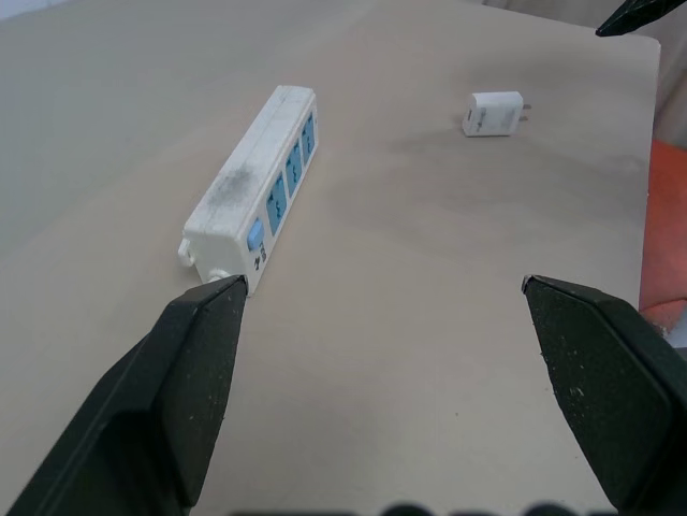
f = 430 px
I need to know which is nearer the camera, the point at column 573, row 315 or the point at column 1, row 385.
Pretty sure it's the point at column 573, row 315.
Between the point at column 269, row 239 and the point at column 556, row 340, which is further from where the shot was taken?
Farther: the point at column 269, row 239
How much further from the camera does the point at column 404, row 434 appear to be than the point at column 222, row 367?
It's 126 millimeters farther away.
